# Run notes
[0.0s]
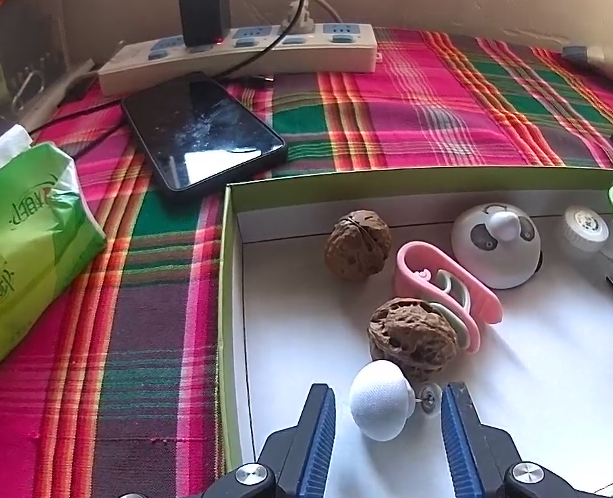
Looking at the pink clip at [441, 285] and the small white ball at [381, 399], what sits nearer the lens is the small white ball.
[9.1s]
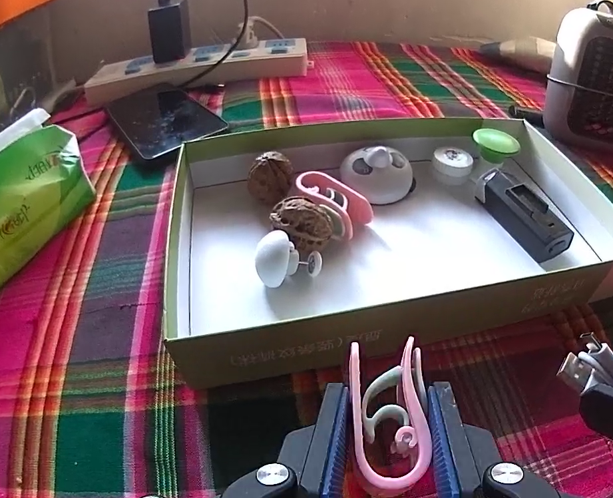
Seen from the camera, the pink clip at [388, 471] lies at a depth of 4.1 inches.
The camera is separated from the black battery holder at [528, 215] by 8.1 inches.
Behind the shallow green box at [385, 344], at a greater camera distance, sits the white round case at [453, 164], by 3.2 inches.
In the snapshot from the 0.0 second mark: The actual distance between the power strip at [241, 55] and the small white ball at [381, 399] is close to 11.8 inches.
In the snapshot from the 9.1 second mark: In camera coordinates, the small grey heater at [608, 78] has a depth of 10.1 inches.
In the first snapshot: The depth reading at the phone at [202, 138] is 9.6 inches.
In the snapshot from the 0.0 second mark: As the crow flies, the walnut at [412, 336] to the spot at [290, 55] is 10.7 inches.
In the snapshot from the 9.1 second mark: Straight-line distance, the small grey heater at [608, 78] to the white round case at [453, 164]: 7.2 inches.
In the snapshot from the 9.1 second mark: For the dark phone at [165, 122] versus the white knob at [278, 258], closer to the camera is the white knob.
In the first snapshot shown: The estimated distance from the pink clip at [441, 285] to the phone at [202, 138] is 6.7 inches.
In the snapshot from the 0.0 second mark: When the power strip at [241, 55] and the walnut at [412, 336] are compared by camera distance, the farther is the power strip.
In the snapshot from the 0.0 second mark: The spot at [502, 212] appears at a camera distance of 6.4 inches.
